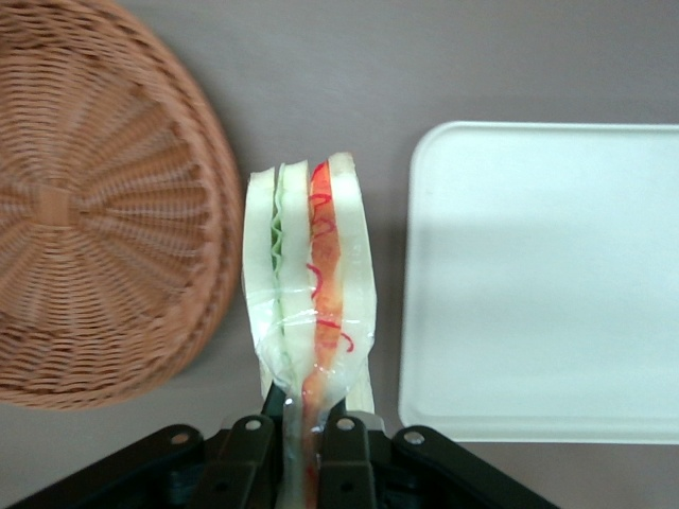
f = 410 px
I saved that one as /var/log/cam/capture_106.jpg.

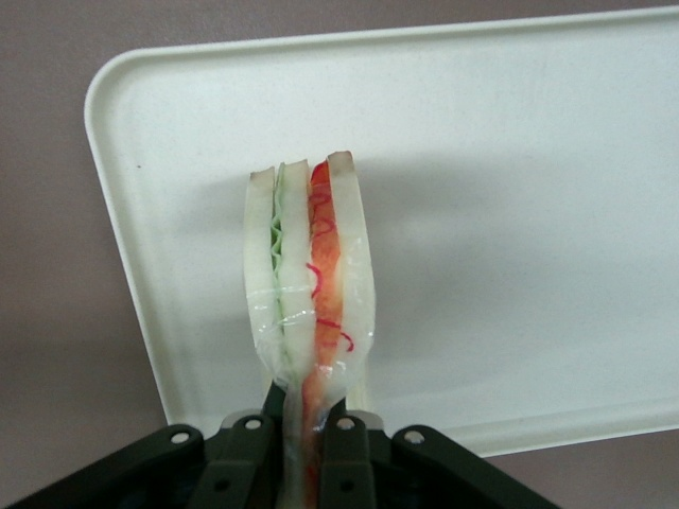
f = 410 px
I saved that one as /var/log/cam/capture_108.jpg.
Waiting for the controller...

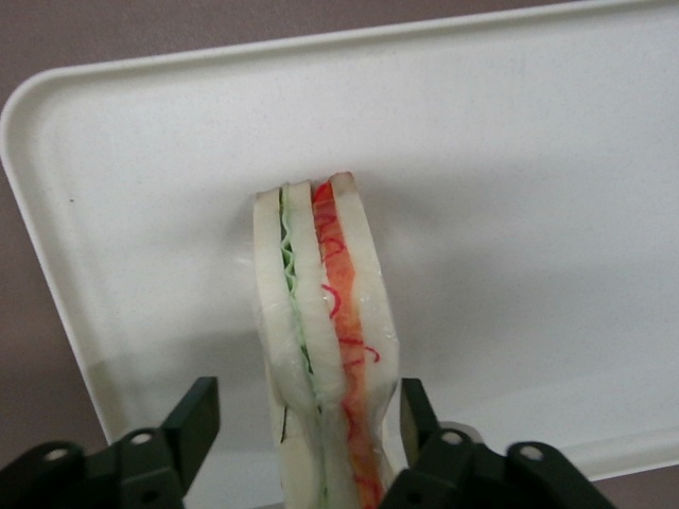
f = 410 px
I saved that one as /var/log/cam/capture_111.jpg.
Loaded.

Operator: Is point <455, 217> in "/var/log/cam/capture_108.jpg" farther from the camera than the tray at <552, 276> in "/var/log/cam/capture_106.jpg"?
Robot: No.
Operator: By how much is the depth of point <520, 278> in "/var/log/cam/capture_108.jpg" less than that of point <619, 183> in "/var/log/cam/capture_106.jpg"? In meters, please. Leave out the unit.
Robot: 0.057
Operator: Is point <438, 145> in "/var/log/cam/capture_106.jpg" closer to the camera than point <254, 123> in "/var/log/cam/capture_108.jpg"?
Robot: No.
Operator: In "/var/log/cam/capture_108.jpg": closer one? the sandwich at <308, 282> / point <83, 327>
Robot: sandwich at <308, 282>
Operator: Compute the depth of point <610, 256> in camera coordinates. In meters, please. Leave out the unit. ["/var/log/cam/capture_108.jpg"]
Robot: 0.257
